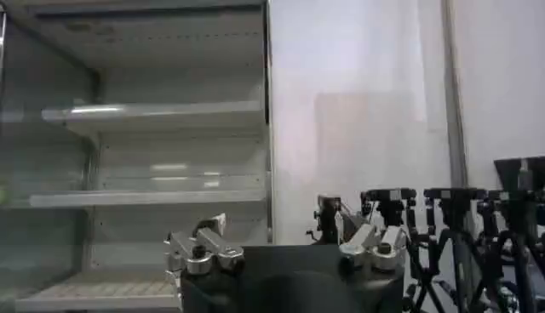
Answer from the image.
depth to point column 509, row 64: 5.6 feet
depth to point column 256, row 206: 4.6 feet
depth to point column 219, row 155: 4.8 feet
depth to point column 150, row 189: 4.7 feet
